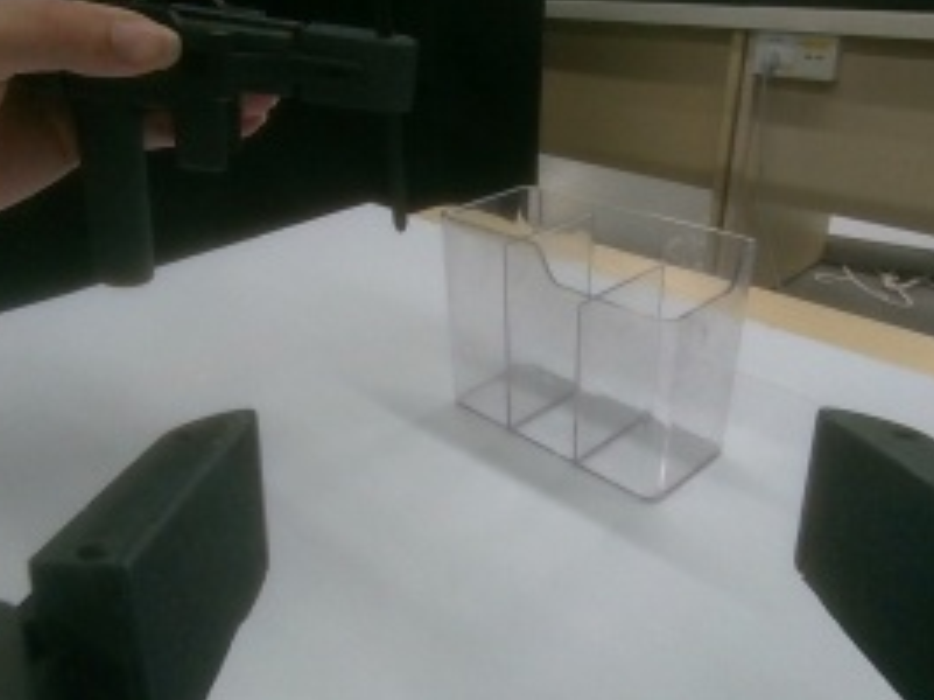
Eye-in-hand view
1. Quick one: is the organizer at (631, 271) under 300 millimetres wide?
Yes.
2. Tell me the distance from the camera to the organizer at (631, 271). In mm, please. Answer in a sentence.
The organizer at (631, 271) is at a depth of 351 millimetres.
